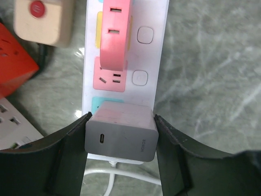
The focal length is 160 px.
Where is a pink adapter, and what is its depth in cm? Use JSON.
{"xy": [115, 37], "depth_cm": 11.9}
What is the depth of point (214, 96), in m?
0.20
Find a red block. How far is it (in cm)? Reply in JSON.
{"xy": [14, 61], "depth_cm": 15.5}
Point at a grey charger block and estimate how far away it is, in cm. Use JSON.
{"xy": [120, 132], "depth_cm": 11.4}
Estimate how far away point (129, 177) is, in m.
0.23
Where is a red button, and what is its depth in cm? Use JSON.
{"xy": [37, 9], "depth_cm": 15.2}
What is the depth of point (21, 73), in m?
0.16
